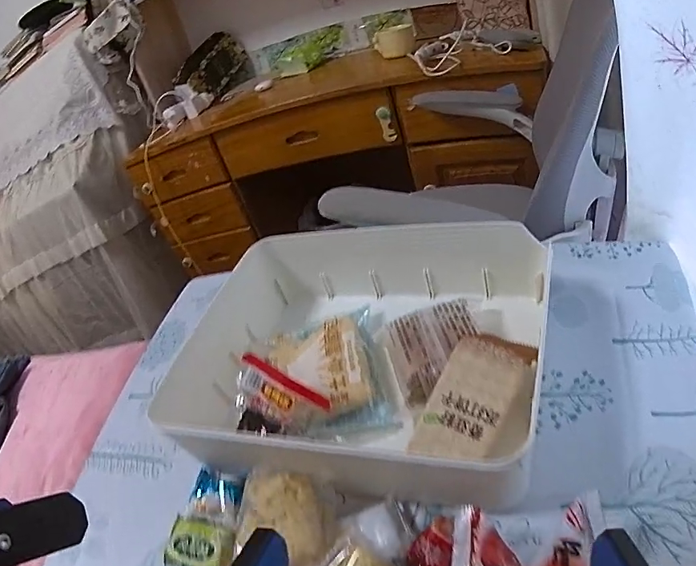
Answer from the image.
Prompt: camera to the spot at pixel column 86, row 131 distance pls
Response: Roughly 1380 mm.

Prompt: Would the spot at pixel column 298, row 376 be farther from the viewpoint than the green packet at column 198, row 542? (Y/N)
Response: Y

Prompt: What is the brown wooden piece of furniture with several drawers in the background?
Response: A desk

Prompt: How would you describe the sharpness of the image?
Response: Somewhat soft and slightly blurry

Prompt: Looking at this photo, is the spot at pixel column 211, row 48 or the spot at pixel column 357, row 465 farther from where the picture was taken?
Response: Farther: the spot at pixel column 211, row 48

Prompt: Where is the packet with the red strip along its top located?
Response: It is inside the white plastic bin, next to other packaged items.

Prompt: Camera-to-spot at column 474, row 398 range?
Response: The spot at column 474, row 398 sits about 342 mm away.

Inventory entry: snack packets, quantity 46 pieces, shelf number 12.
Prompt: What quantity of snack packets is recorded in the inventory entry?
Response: The recorded quantity of snack packets is 46 pieces.

